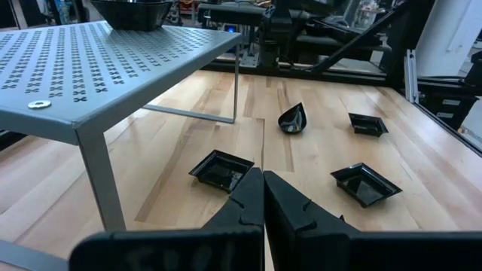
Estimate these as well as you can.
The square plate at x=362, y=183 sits 26 cm from the gripper's fingertips.
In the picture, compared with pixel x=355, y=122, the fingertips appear lower.
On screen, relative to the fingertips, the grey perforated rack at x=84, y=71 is higher.
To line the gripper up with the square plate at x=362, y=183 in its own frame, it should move 15 cm right and 11 cm down.
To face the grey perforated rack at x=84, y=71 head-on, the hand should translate 13 cm left and 4 cm up.
